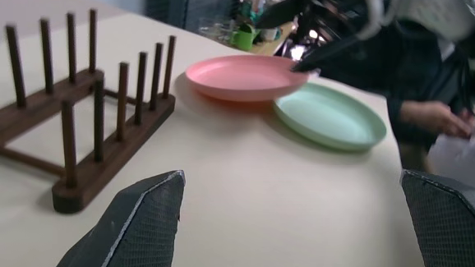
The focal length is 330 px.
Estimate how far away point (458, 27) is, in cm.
33.9
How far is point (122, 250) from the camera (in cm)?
6.4
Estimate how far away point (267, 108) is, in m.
0.488
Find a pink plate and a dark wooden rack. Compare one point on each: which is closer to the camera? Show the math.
Pink plate: at (245, 77), depth ≈ 53.0 cm
Dark wooden rack: at (85, 178), depth ≈ 26.0 cm
Compare the depths: 26.0 < 53.0
Answer: dark wooden rack
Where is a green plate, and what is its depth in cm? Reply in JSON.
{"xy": [325, 115], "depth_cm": 52.3}
